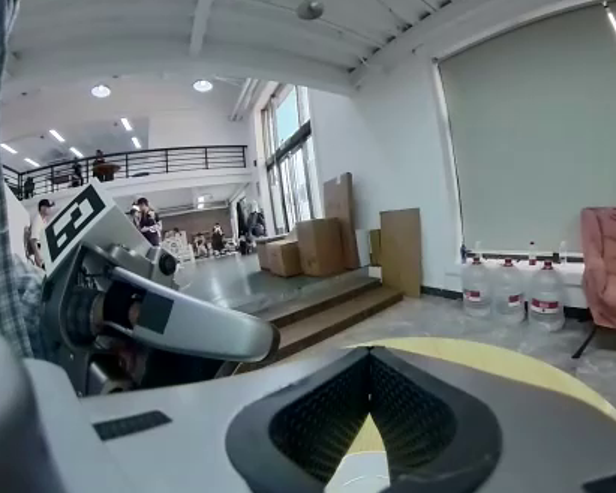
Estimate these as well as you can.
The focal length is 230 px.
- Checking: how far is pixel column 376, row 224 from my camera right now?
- 2.71 m
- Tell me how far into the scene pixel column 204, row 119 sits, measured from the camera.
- 7.40 m
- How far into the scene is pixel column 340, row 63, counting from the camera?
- 2.35 m
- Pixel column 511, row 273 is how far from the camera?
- 1.21 m
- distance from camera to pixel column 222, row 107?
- 7.53 m
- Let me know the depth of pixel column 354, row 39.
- 1.86 m
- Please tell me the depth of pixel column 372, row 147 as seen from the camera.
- 2.56 m
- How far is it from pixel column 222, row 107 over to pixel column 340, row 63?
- 6.82 m
